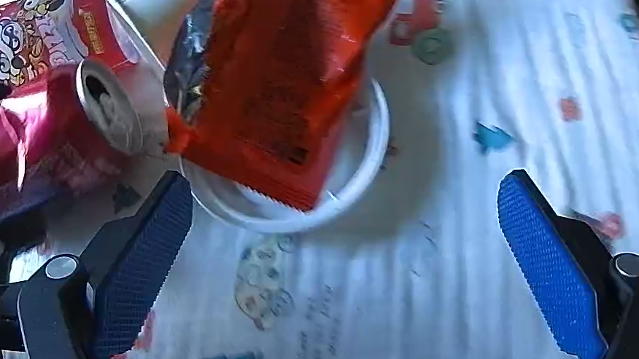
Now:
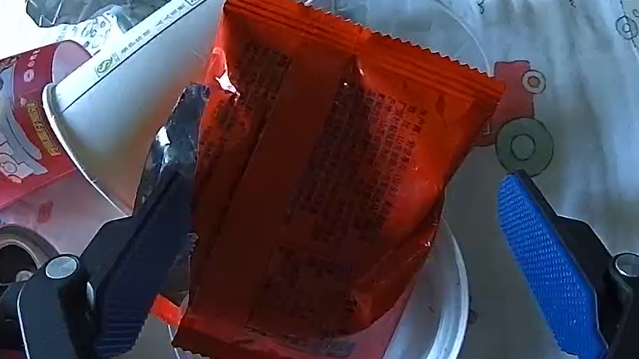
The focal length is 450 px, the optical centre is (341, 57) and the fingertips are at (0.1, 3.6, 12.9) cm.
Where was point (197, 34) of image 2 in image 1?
out of view
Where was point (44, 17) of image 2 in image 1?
out of view
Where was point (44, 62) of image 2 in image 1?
out of view
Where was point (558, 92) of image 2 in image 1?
[457, 13]
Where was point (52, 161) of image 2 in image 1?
[96, 57]
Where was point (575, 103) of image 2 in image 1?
[469, 19]
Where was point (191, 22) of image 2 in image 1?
out of view
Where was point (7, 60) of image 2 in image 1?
out of view
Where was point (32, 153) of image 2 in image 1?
[81, 50]
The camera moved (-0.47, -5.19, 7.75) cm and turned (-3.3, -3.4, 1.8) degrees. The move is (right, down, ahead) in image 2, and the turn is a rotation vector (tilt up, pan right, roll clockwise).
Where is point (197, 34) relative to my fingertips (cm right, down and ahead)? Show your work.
In image 1: out of view, so can't triangulate
Estimated depth ≈ 13.6 cm
Right of the camera = (x - centre x) · depth / focal length = (197 - 341) · 13.6 / 450 = -4.4 cm
Down from the camera = (y - centre y) · depth / focal length = (34 - 57) · 13.6 / 450 = -0.7 cm
From the fingertips = (right, down, depth) - fingertips = (-4.4, -0.7, 13.6) - (0.1, 3.6, 12.9) = (-4.5, -4.3, 0.7) cm
Would closing now pinch that exact spot? no
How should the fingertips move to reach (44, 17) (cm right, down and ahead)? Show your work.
In image 1: out of view, so can't triangulate
Estimated depth ≈ 14.8 cm
Right of the camera ≈ -11.6 cm
Down from the camera ≈ -1.6 cm
From the fingertips = (right, down, depth) - fingertips = (-11.6, -1.6, 14.8) - (0.1, 3.6, 12.9) = (-11.7, -5.2, 1.9) cm
Would closing now pinch that exact spot? no
